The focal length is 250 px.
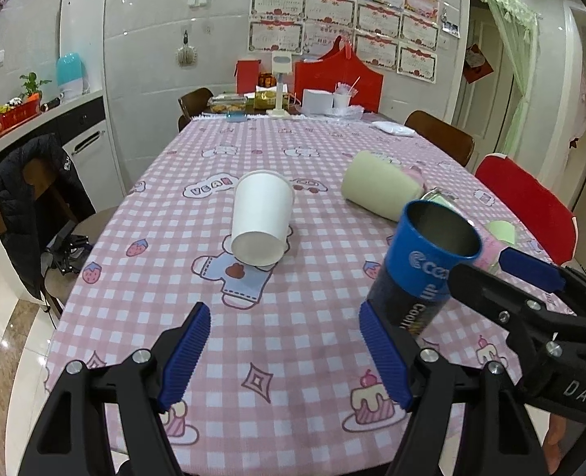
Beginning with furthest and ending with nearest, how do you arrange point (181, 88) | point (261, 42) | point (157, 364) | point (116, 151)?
point (116, 151)
point (181, 88)
point (261, 42)
point (157, 364)

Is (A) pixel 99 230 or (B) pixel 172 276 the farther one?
(A) pixel 99 230

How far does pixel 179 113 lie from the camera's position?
1.160m

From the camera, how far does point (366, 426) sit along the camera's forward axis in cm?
14.4

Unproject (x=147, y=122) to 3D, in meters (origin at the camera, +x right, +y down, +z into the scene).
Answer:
(-0.813, -0.657, 1.153)

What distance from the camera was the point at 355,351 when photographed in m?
0.196

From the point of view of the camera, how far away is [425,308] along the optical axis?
159mm

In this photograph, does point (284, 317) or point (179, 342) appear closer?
point (179, 342)

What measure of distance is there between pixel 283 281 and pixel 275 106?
31.33 inches

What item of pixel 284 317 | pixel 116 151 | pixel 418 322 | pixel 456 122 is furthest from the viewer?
pixel 456 122

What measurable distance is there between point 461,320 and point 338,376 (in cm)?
15.5

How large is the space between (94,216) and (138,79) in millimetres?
806

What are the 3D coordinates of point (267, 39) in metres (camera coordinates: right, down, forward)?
(-0.117, -0.994, 0.975)

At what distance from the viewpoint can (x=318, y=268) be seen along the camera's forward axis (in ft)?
0.883

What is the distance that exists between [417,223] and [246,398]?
0.613 ft

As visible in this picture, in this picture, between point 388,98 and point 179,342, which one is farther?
point 388,98

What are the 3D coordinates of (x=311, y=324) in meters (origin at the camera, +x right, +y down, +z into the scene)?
(0.017, 0.076, 0.215)

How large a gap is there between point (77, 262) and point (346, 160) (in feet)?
2.693

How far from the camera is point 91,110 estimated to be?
0.889 meters

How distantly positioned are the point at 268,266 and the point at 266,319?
6.7cm

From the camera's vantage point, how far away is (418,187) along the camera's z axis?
0.306 meters

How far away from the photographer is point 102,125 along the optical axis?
102.1cm

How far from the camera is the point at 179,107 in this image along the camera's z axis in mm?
1141
